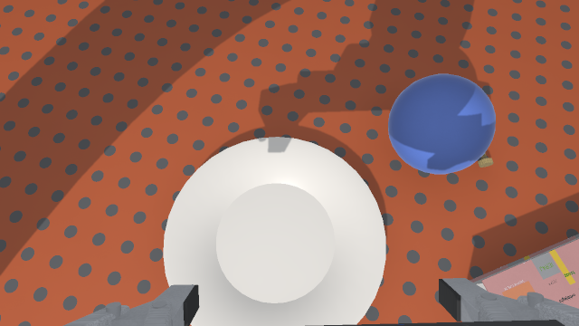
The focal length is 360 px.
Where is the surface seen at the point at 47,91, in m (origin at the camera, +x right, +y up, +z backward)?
(-0.195, 0.057, -0.294)

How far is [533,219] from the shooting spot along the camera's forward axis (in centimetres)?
25.6

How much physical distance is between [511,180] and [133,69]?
0.308 m

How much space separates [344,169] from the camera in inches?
10.02

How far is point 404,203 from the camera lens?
0.260 metres

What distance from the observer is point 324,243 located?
245 millimetres

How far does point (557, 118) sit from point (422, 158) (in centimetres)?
14.3

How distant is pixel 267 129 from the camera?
282 millimetres

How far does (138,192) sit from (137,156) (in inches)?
1.14

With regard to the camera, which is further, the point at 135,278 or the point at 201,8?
the point at 201,8

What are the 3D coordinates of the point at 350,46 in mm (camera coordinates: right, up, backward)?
(52, 99, -312)

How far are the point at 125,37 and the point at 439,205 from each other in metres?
0.290

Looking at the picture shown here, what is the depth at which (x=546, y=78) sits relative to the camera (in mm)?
300

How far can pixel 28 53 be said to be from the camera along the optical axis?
308 mm

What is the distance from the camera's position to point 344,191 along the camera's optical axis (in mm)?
251

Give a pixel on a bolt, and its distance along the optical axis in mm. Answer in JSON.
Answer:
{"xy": [485, 161], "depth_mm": 263}

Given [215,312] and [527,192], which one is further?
[527,192]

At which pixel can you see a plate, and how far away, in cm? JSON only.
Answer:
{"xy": [276, 237], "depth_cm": 24.6}

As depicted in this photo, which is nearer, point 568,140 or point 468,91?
point 468,91

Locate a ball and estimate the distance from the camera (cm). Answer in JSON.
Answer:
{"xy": [441, 123], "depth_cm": 21.5}
